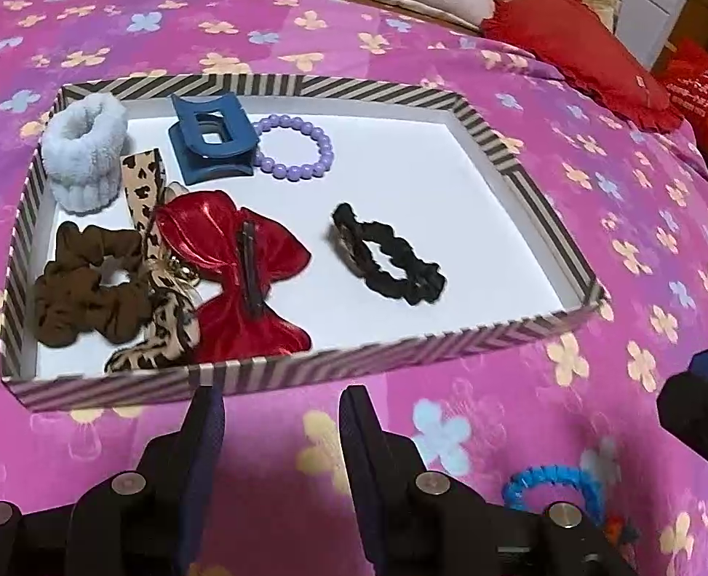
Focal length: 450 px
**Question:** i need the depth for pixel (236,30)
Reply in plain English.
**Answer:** The depth at pixel (236,30) is 42.8 centimetres.

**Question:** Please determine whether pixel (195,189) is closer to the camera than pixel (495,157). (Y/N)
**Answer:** Y

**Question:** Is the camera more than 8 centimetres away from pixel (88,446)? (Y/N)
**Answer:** Y

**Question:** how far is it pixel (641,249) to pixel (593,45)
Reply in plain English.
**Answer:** The actual distance between pixel (641,249) and pixel (593,45) is close to 50.8 centimetres.

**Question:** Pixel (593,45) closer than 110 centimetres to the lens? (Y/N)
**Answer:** Y

